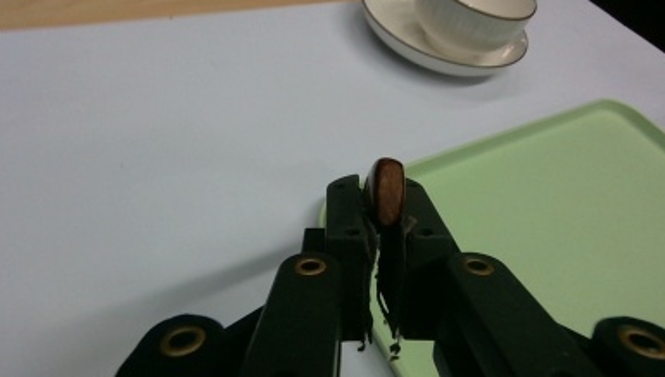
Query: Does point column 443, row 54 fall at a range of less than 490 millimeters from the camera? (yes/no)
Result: yes
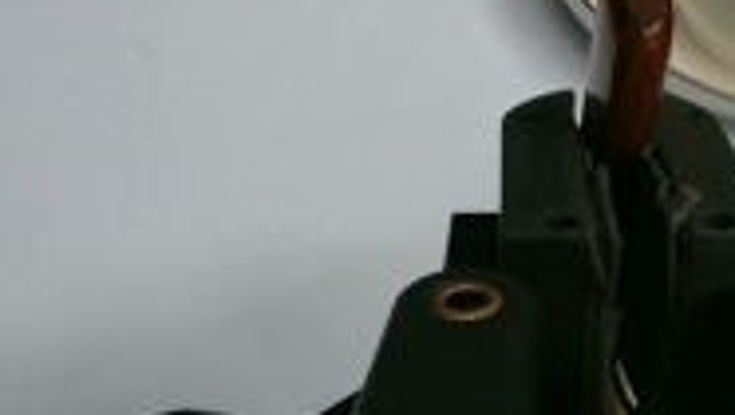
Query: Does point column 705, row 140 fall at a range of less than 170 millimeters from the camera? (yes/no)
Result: yes
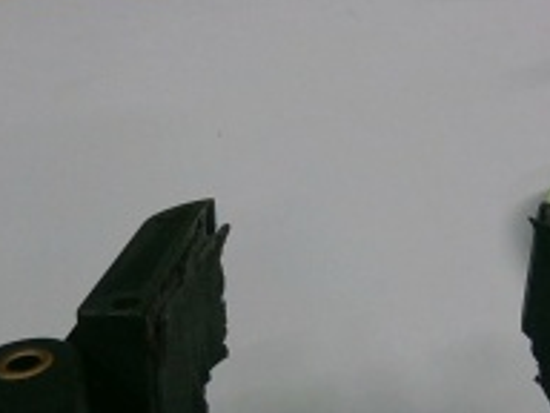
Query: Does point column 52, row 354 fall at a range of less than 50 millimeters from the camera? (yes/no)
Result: no
